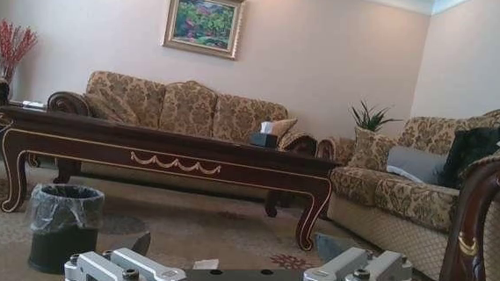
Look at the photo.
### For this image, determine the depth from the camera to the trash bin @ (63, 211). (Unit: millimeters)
1112 millimeters

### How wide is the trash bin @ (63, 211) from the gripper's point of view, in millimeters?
211 millimeters

